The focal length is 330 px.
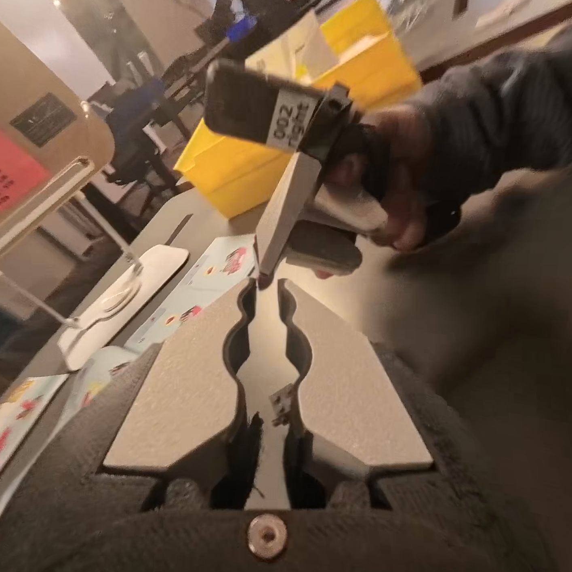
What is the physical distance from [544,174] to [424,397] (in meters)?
0.255

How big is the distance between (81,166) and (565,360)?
51.3 centimetres

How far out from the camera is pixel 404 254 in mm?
264

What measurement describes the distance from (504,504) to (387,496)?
0.020 m

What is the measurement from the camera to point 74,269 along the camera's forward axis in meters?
3.723

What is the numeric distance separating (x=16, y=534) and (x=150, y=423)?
0.027 metres

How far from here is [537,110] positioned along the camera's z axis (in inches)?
8.55

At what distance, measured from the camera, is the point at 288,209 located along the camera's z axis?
153mm

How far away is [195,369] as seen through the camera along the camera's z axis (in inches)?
3.28

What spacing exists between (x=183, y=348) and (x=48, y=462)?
0.040m

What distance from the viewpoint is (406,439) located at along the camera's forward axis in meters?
0.068

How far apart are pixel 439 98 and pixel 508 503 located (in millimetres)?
230

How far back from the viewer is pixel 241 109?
24.5 cm

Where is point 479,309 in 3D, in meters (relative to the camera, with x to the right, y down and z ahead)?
(0.115, 0.016, 0.200)

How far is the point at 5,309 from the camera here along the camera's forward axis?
313.6 centimetres

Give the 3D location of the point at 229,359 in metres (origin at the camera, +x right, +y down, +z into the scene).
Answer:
(-0.016, 0.021, 0.088)

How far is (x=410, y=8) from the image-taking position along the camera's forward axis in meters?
0.724

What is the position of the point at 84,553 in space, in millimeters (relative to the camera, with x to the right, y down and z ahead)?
(-30, 40, 43)
